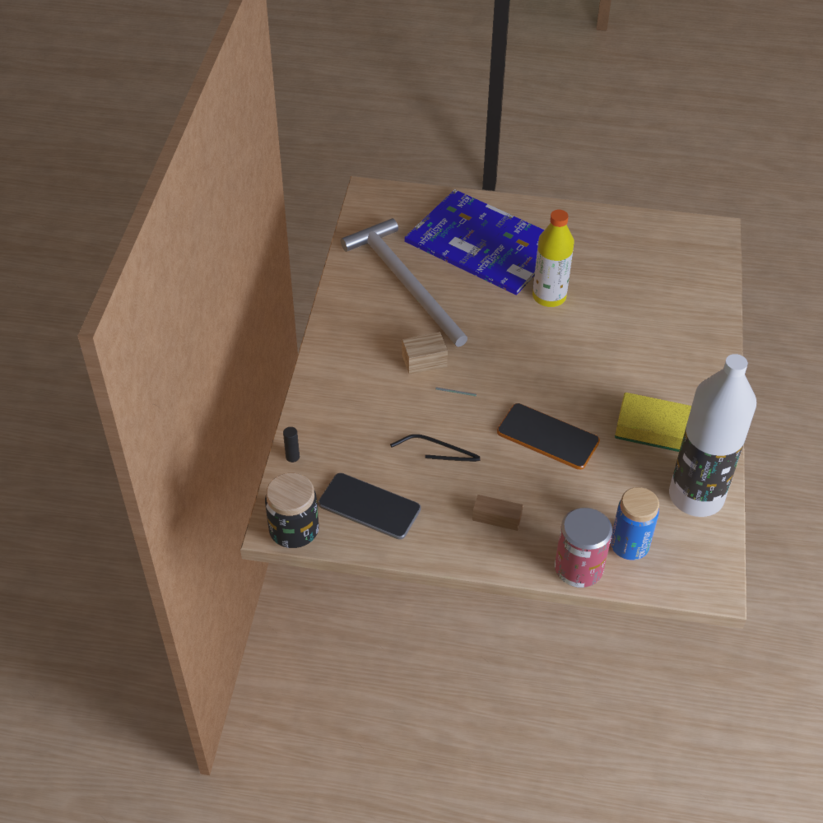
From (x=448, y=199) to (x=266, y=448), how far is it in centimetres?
68.8

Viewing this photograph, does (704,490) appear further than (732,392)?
Yes

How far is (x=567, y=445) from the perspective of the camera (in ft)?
6.781

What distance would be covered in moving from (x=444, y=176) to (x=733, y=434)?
215.9 centimetres

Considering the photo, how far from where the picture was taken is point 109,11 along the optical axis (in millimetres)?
4384

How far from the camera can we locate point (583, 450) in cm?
206.0

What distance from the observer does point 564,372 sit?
218.2cm

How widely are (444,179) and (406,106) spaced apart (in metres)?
0.375

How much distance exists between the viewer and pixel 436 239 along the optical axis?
2380mm

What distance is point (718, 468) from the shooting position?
1.893 meters

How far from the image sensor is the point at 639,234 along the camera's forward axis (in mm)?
2410

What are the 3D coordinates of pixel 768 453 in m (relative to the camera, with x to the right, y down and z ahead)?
(0.885, 0.105, 3.147)

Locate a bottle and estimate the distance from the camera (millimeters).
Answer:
(553, 262), 2200 millimeters

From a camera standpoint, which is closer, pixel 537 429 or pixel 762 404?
pixel 537 429

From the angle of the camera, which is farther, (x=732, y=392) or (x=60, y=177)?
(x=60, y=177)

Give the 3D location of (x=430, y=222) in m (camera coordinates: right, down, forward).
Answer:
(0.035, -0.359, 2.410)

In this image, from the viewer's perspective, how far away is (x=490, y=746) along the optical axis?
2.639 m

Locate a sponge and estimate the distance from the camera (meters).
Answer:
(652, 421), 2.063 meters

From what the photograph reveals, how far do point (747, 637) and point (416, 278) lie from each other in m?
1.165
